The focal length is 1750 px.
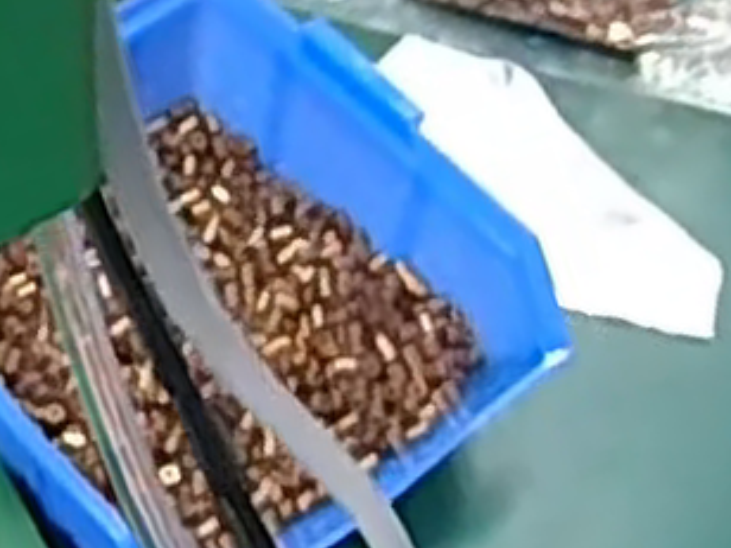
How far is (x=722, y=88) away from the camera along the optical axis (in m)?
0.520

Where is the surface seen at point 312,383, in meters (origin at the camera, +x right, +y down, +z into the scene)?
(-0.013, 0.026, 0.417)

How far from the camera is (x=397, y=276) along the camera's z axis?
0.437m

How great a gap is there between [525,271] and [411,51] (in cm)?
12.1

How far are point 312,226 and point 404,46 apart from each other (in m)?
0.086

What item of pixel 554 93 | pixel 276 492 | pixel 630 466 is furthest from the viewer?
pixel 554 93

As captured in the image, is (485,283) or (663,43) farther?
(663,43)

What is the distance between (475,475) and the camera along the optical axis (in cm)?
44.8

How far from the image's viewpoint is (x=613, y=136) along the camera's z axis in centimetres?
50.0

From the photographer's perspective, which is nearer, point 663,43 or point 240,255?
point 240,255

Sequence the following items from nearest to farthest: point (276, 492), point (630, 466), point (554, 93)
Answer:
point (276, 492), point (630, 466), point (554, 93)

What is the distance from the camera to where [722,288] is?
1.564 feet

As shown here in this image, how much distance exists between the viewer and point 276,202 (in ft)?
1.494

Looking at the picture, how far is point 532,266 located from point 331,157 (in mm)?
64

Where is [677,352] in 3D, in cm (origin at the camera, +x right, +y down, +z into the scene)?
(8.0, 2.1, 46.8)

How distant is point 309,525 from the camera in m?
0.401

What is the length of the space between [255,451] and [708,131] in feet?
0.571

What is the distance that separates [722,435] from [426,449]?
92 millimetres

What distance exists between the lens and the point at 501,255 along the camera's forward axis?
0.411 m

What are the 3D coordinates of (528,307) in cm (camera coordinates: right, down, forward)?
(3.7, 0.8, 41.2)

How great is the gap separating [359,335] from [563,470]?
0.068 metres

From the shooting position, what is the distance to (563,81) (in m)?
0.506
